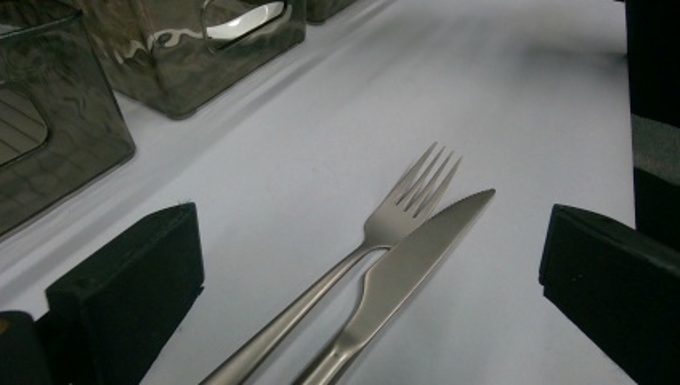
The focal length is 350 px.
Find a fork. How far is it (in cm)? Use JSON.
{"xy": [404, 209], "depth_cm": 18.5}
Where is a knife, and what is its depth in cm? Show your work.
Location: (393, 278)
Edges: (371, 266), (408, 298)
Size in pixels = √((408 − 371)² + (298 − 266)²) = 49 px
True size ≈ 2.1 cm
Depth = focal length × true size / size in pixels = 350 × 2.1 / 49 = 15.0 cm
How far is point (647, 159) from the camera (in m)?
1.25
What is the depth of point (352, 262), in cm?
15.9
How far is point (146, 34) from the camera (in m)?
0.18
